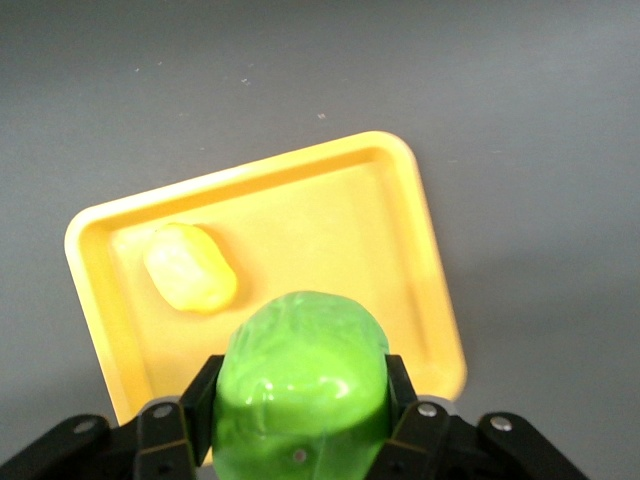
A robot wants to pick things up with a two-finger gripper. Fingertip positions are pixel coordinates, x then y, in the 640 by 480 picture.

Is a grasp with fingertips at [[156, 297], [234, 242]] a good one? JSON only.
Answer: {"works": true}

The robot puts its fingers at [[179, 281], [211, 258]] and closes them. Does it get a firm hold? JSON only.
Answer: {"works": false, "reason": "too_narrow"}

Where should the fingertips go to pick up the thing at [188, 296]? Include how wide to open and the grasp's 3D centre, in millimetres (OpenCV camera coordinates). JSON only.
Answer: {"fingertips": [[161, 302], [227, 232]], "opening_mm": 88, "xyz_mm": [-116, 24, 350]}

